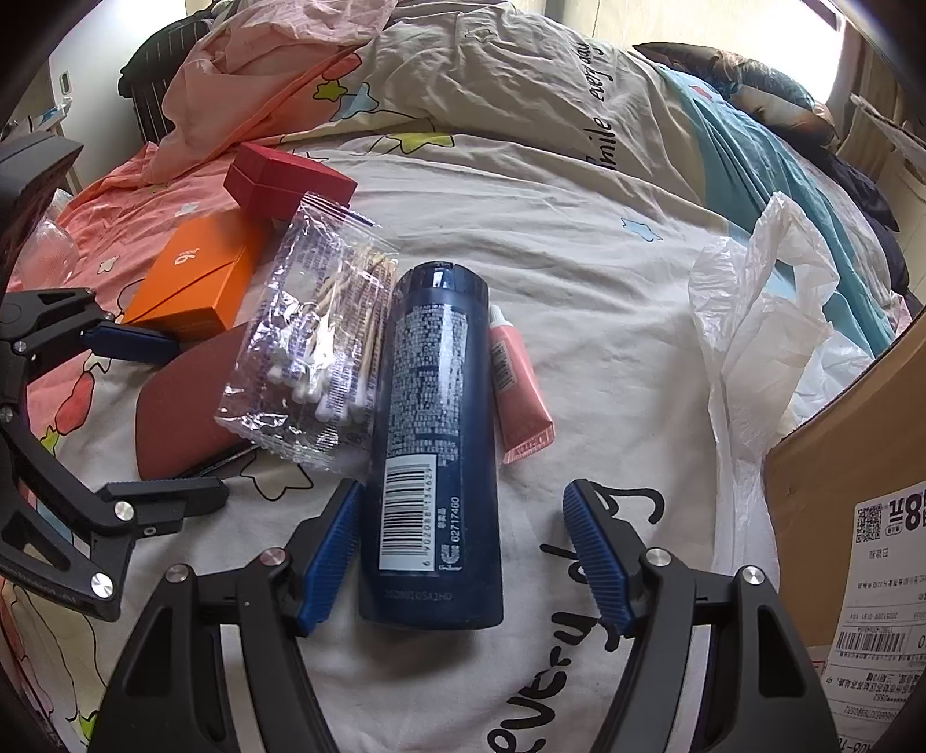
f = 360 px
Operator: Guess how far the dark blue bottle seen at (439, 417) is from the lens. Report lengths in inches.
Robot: 4.0 inches.
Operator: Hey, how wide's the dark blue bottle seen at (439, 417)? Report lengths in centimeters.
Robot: 3.9 centimeters.
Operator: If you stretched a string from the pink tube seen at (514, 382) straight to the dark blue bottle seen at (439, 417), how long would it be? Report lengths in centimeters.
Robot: 3.8 centimeters.
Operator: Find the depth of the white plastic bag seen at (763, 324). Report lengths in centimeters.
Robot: 12.6 centimeters.
